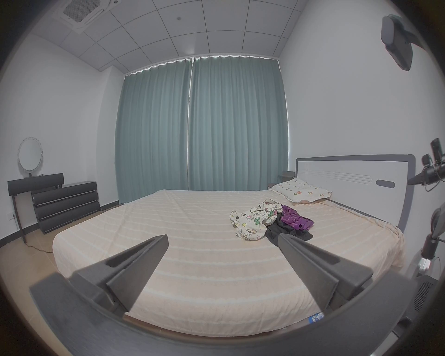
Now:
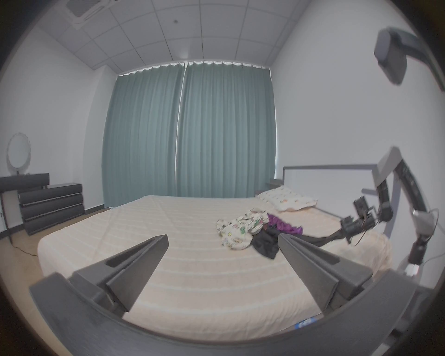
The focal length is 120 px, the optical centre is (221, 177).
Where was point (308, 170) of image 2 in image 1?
[322, 162]
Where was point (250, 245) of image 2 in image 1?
[265, 236]
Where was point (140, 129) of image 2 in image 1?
[151, 127]
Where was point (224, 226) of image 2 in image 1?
[238, 217]
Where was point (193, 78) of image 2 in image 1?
[201, 73]
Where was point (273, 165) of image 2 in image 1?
[285, 157]
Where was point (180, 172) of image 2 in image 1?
[192, 166]
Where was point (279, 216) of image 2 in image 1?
[293, 208]
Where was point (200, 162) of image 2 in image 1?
[212, 156]
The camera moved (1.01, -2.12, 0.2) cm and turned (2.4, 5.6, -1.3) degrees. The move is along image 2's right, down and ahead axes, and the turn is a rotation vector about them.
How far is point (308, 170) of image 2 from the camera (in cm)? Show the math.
In image 1: (322, 162)
Lens distortion: too large to triangulate
Estimated depth ~ 115.3 cm
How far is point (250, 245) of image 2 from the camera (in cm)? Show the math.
In image 1: (265, 236)
Lens distortion: too large to triangulate
Estimated depth ~ 55.7 cm
